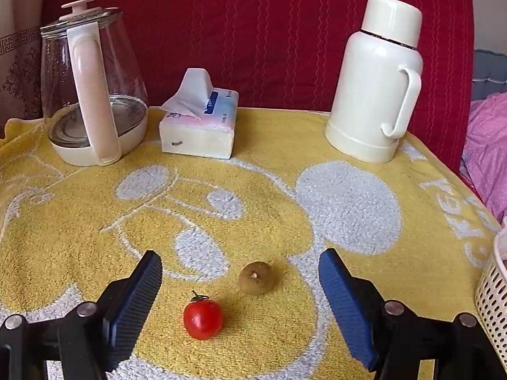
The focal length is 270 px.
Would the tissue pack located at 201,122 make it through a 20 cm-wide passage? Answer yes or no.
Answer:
Yes
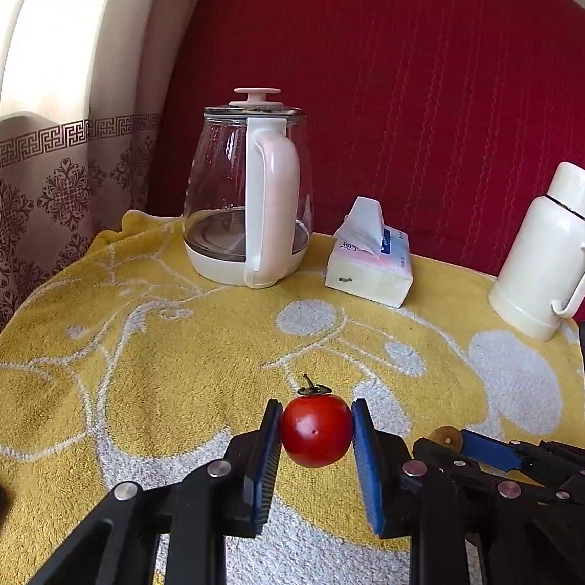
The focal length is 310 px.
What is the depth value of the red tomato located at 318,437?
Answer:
10.6 cm
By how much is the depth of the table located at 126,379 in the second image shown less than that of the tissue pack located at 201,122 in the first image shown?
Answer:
12.7 cm
